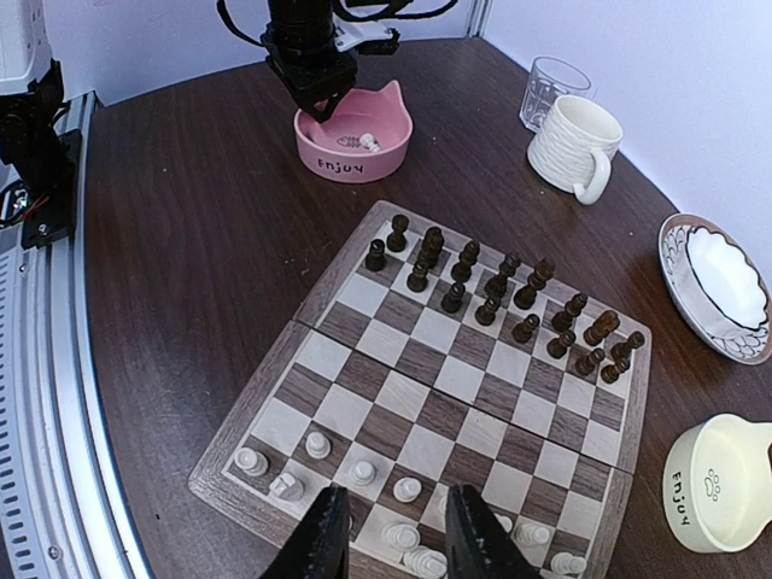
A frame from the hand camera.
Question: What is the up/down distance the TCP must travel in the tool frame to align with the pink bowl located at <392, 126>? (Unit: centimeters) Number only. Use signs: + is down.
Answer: -7.6

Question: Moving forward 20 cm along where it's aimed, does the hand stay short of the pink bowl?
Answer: yes

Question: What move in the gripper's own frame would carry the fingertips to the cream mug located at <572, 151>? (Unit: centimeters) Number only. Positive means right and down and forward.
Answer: +19.8, -6.0, +37.5

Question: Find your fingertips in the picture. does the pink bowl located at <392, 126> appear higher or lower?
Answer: higher

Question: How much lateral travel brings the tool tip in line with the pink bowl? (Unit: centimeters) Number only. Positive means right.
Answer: -0.3

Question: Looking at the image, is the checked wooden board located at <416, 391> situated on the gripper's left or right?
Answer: right

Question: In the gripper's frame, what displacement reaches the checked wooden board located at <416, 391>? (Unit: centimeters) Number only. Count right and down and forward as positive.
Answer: +1.5, +9.0, +16.1

